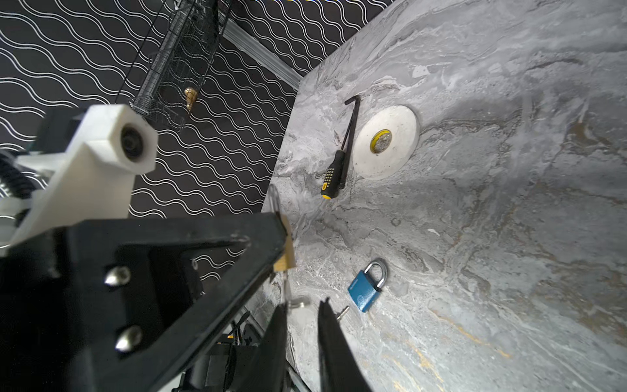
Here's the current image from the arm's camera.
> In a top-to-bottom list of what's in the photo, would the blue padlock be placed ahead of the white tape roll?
no
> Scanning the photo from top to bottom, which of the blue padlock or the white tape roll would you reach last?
the blue padlock
